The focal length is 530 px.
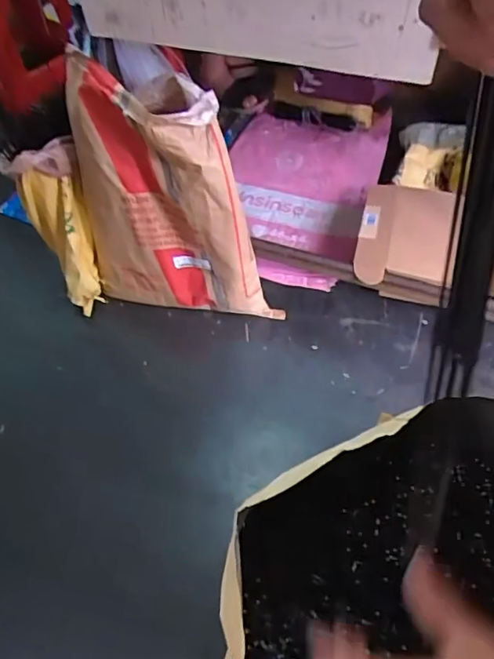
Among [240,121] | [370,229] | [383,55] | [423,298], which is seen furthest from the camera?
[240,121]

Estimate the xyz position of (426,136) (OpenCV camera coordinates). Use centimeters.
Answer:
(63.5, -68.5, 186.9)

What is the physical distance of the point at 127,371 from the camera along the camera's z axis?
134.1 cm

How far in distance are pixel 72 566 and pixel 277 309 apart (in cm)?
81.2

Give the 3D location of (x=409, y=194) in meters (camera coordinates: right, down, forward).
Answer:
(0.508, -0.420, 1.646)

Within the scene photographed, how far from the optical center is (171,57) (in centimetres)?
123.6

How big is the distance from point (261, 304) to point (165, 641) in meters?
0.838

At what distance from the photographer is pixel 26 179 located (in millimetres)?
1269

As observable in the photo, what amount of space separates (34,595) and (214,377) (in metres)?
0.605

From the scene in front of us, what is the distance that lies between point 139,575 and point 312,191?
1356 millimetres

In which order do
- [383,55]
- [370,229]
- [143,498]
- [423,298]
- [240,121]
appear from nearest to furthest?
[383,55]
[143,498]
[423,298]
[370,229]
[240,121]

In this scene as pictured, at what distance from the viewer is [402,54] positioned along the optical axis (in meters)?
0.894

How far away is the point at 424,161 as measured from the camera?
1854 millimetres

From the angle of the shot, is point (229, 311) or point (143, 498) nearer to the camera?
point (143, 498)

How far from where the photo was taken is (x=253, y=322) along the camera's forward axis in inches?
57.63

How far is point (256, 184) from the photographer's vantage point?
1814 millimetres

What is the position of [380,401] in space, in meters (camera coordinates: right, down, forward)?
(0.328, 0.176, 1.294)

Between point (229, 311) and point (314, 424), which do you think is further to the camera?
point (229, 311)

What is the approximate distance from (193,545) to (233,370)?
42.8cm

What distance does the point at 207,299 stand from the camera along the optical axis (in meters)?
1.449

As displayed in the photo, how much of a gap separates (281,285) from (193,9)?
30.83 inches

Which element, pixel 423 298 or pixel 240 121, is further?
pixel 240 121

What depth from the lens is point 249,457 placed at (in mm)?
1239
